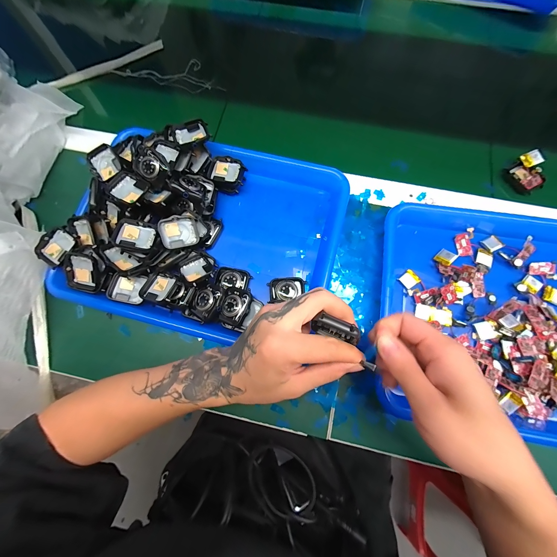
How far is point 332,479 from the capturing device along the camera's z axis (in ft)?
1.21

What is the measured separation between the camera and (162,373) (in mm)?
234

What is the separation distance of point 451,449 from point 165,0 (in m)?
1.03

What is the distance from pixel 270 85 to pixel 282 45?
137 millimetres

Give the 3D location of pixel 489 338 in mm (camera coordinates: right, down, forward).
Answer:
(242, 69, 275)

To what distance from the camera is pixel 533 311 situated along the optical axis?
0.27m

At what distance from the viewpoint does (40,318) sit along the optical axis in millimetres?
285

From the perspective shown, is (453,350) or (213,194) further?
(213,194)

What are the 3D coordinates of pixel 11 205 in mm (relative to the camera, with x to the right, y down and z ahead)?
(-355, -97, 319)

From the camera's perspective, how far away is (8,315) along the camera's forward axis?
27.5cm

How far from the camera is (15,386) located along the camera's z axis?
30.3 cm

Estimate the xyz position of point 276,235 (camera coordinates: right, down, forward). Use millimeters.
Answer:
(-3, -58, 324)

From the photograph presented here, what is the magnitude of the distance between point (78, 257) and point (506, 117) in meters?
1.39

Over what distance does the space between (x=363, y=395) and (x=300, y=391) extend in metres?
0.12

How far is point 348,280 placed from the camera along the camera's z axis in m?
0.30

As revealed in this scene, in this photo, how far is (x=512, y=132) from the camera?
91.5 centimetres

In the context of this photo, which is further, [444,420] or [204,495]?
[204,495]

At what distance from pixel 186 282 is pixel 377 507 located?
42.9cm

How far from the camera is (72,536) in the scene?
208 millimetres

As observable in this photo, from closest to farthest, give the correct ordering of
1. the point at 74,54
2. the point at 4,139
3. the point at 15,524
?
1. the point at 15,524
2. the point at 4,139
3. the point at 74,54

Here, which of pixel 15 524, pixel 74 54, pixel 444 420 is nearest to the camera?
pixel 444 420

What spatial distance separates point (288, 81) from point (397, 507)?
1.64 meters

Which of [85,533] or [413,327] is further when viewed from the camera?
[85,533]
